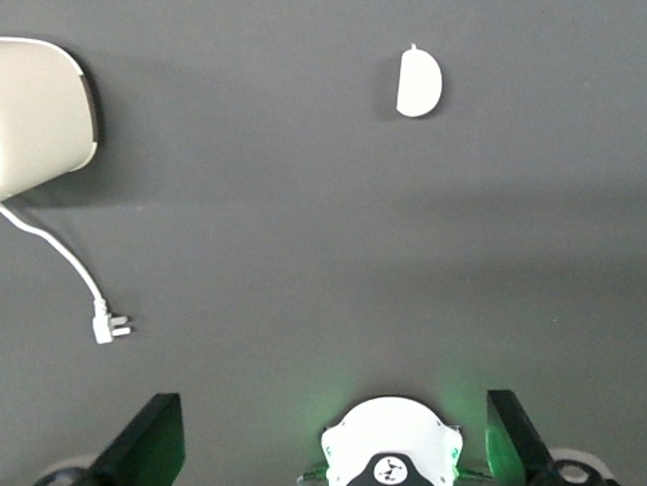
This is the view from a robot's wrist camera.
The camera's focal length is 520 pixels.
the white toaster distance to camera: 17.7 inches
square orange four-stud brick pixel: Not found
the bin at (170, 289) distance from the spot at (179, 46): Not in this picture
